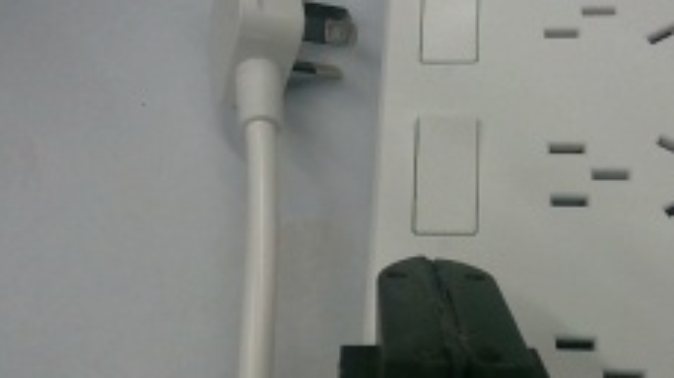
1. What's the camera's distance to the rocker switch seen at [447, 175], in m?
0.139
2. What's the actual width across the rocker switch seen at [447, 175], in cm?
1.3
